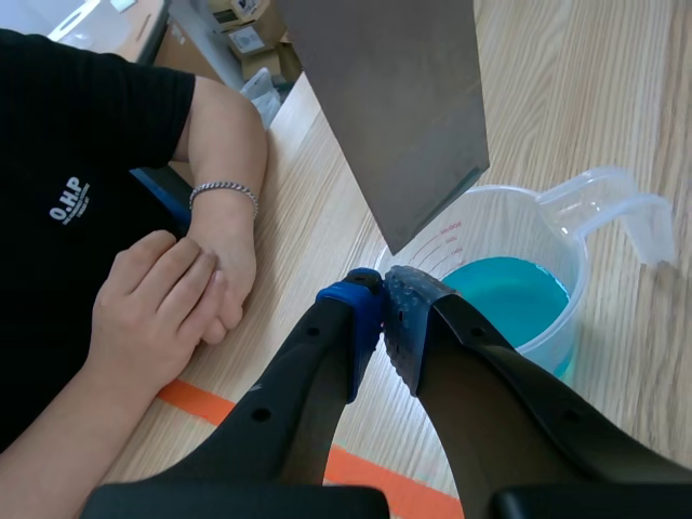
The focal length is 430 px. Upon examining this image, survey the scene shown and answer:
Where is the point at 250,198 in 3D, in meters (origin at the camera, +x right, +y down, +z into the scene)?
(-0.091, -0.065, 0.393)

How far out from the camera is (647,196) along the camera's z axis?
0.568 feet

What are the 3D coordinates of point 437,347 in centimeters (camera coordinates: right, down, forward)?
(2.0, 1.8, 9.5)

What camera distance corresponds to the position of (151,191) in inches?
23.06

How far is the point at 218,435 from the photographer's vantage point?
6.2 cm

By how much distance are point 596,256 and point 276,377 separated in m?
0.239

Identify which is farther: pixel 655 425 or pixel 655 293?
pixel 655 293

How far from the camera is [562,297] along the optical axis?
213mm

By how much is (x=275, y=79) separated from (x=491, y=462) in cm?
201.7

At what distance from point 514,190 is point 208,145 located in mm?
342

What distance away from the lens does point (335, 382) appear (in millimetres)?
93

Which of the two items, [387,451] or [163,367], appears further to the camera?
[163,367]

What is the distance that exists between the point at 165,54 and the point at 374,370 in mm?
1448

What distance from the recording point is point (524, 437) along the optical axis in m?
0.068

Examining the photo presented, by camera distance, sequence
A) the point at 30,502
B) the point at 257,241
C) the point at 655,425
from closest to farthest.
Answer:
the point at 655,425, the point at 30,502, the point at 257,241

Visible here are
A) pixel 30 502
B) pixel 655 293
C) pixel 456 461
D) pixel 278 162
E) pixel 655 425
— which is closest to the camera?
pixel 456 461

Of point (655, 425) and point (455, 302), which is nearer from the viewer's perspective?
point (455, 302)

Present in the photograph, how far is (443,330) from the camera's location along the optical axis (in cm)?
9.2

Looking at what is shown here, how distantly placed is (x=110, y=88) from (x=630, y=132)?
492 millimetres

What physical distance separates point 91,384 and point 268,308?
5.79 inches

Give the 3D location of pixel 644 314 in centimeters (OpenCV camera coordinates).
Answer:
(15.6, 2.4, 22.2)

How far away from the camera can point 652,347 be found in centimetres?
21.3

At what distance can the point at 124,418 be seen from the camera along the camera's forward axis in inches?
13.11
